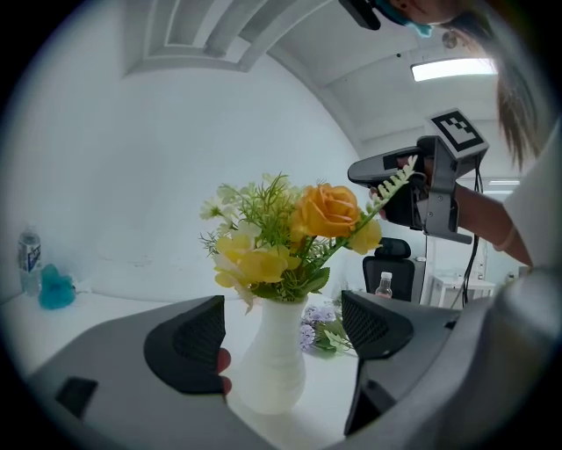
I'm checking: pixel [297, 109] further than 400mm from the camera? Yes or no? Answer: Yes
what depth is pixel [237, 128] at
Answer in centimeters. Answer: 51.8cm
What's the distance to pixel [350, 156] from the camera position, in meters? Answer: 1.507m
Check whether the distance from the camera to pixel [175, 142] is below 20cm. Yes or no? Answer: No
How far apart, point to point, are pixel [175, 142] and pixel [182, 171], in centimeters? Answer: 12.0cm
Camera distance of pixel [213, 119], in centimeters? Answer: 44.2cm
